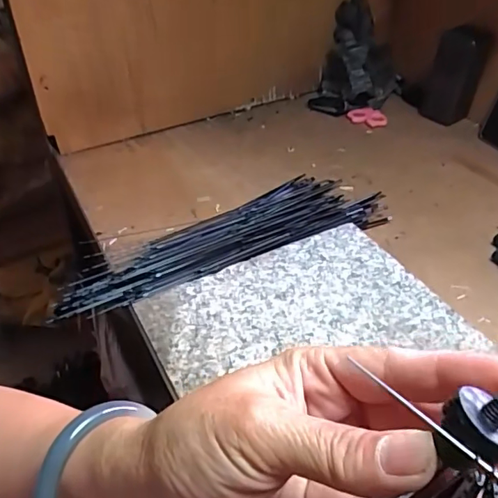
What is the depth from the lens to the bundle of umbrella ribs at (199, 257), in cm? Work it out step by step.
Opposite edges: (59, 296), (381, 193)
True size across the view ≈ 36.3 cm
Size in pixels = √((381 - 59)² + (296 - 193)²) = 338 px
Focal length ≈ 500 px
Distance = focal length × true size / size in pixels = 500 × 36.3 / 338 = 53.7 cm
